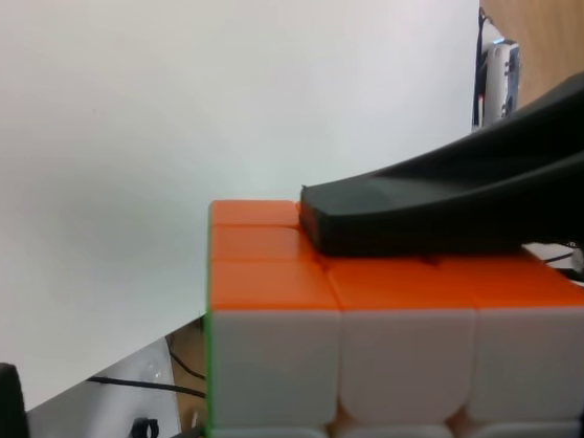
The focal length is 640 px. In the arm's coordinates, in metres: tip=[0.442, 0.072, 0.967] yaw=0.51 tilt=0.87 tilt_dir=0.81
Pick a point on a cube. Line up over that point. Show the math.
Cube: at (395, 398)
Going straight down, the gripper lands at: (281, 401)
Offset right in the picture ≈ -0.012 m, ignoring height (the point only appears right of the landing spot because of the viewpoint)
Offset up in the picture ≈ 0.013 m
Picture right, in the arm's axes = (cos(yaw), sin(yaw)) = (cos(0.51), sin(0.51)) = (0.873, 0.488)
Picture up, in the arm's axes = (-sin(yaw), cos(yaw)) = (-0.488, 0.873)
Move = offset right × picture right + offset up × picture up = -0.012 × (0.873, 0.488) + 0.013 × (-0.488, 0.873) = (-0.017, 0.005) m
New position = tip + move = (0.442, 0.072) + (-0.017, 0.005) = (0.425, 0.077) m
Length of the move = √((-0.017)² + 0.005²) = 0.018 m
Already lined up (within 0.02 m)? 0.018 < 0.02, so yes
